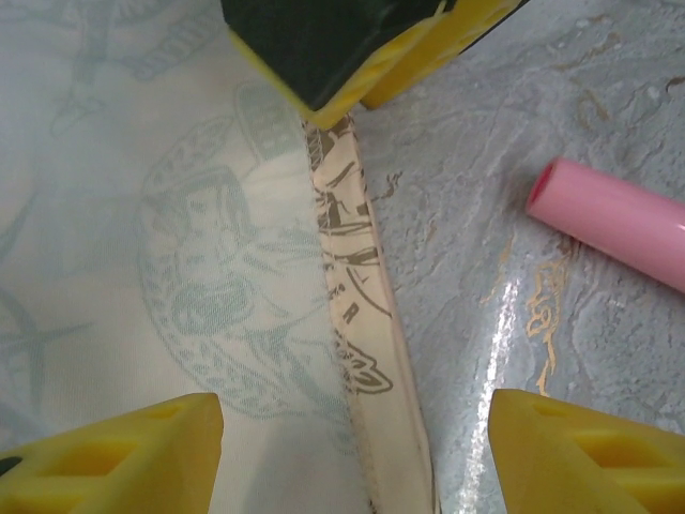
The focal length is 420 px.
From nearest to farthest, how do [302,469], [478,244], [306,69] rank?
[306,69]
[302,469]
[478,244]

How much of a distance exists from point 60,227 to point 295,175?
8.0cm

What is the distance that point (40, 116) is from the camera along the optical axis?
0.15 m

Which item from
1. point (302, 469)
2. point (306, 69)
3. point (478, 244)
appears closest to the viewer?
point (306, 69)

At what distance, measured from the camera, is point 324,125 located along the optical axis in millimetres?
123

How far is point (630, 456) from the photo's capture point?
69 mm

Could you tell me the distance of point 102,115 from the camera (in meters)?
0.15

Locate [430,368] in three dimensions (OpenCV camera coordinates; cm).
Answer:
(2.7, 3.6, 13.7)

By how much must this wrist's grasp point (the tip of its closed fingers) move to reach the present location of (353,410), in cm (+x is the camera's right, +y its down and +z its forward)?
(0.1, 1.3, 3.9)

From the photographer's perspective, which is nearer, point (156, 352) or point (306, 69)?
point (306, 69)

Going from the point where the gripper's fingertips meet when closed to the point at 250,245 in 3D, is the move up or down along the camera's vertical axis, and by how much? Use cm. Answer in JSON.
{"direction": "up", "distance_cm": 3.9}

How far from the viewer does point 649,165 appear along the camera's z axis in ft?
0.53

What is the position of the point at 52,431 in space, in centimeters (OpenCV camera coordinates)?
(-8.8, 5.2, 12.3)

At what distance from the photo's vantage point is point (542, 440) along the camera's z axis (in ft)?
0.23

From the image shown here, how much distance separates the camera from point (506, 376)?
0.14 meters

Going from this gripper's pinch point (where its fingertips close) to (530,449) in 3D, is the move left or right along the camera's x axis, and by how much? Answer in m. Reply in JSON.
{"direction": "right", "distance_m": 0.031}

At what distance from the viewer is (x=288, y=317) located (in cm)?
13.7

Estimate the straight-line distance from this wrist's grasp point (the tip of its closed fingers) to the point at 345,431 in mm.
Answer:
42

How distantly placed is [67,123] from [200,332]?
8.8 centimetres

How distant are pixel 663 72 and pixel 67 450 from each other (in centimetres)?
23.3

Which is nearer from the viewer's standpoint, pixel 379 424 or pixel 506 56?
pixel 379 424

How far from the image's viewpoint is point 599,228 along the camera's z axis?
0.441 feet

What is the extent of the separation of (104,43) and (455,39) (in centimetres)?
12.7

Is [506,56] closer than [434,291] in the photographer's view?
No

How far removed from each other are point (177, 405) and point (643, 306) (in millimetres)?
155

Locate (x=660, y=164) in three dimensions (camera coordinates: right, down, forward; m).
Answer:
(0.123, -0.037, 0.163)

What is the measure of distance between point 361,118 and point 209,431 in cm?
11.8
